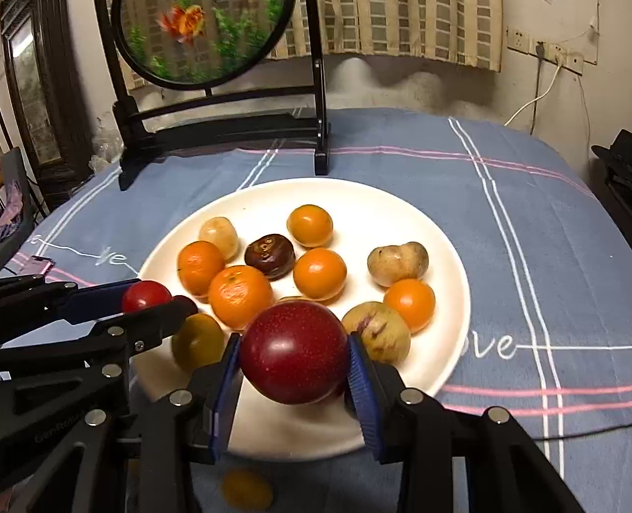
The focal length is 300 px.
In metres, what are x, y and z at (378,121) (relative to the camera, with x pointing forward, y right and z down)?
(0.482, 0.112, -0.237)

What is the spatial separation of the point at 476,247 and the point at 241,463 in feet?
0.842

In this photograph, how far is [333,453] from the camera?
0.121 metres

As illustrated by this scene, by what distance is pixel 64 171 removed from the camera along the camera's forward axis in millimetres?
1102

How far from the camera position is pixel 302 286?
207mm

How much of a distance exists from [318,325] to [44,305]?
132mm

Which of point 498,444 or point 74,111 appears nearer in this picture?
point 498,444

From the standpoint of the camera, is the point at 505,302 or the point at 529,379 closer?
the point at 529,379

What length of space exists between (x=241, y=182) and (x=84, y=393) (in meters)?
0.352

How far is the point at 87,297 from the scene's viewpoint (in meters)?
0.120

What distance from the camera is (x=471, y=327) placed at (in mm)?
195

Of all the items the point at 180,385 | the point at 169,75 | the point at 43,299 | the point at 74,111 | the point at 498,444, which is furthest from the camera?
the point at 74,111

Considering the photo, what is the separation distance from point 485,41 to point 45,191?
2.264m

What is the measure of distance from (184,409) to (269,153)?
427 mm

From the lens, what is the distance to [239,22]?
0.308 meters

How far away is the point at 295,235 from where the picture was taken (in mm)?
249

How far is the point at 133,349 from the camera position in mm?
103

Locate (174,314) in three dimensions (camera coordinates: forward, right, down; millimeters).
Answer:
(134, -70, 29)

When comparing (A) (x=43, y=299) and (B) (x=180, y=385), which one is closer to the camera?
(A) (x=43, y=299)

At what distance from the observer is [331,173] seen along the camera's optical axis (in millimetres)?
379

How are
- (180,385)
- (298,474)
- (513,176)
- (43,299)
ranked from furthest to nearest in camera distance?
1. (513,176)
2. (180,385)
3. (298,474)
4. (43,299)

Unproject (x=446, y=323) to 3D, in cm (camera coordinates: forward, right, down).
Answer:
(18.2, 8.7, 4.4)

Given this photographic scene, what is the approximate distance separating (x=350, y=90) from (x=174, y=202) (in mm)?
828
